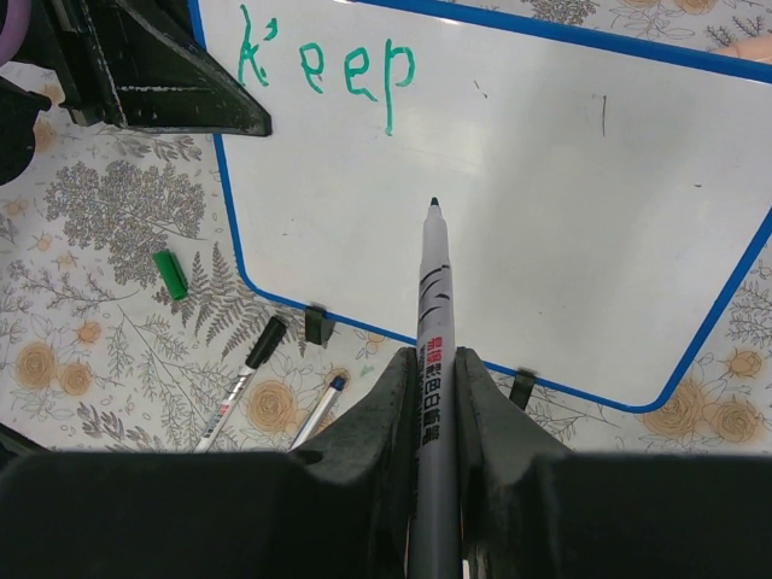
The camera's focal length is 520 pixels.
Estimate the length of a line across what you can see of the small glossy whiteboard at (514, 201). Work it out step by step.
Actual size ≈ 29.3 cm
Opposite edges: (219, 143), (758, 250)
Apparent size = √((758 − 219)² + (250 − 143)²) = 550 px
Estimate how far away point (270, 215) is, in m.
0.332
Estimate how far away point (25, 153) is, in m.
0.325
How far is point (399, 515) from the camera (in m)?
0.081
